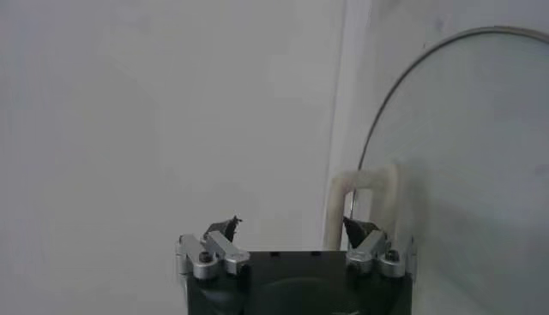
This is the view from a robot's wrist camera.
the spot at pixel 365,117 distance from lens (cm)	33.7
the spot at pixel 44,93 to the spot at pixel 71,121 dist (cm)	6.1
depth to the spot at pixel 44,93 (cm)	46.4
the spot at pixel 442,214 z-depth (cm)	17.8
